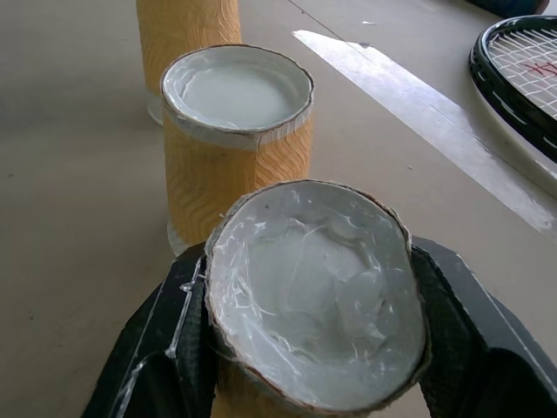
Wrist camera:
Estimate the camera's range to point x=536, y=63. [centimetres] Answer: 29.9 cm
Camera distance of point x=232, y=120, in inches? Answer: 4.6 in
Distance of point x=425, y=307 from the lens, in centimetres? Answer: 7.2 cm
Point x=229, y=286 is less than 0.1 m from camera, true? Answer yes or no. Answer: yes
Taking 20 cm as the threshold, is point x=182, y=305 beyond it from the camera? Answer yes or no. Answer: no
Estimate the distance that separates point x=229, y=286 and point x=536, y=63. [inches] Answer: 14.1 in
